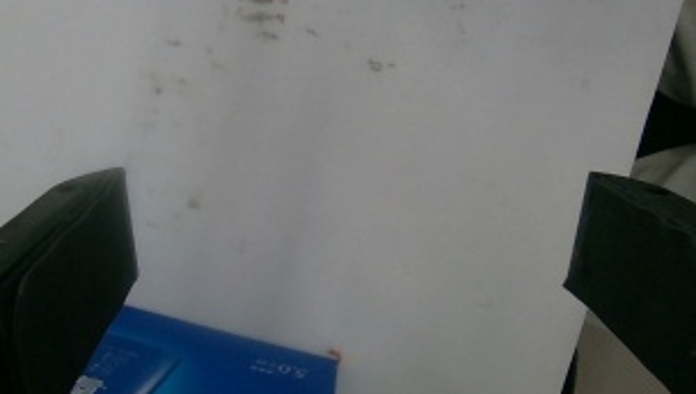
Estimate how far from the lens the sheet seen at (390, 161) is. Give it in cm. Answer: Approximately 31.1 cm.
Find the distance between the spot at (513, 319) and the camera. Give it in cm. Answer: Its depth is about 32.8 cm.
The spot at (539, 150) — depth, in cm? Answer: I'd estimate 30.9 cm.
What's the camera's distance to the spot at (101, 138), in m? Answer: About 0.310 m.
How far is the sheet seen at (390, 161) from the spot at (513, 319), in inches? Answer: Around 5.0 in.
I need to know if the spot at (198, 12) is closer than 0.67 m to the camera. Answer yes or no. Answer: Yes
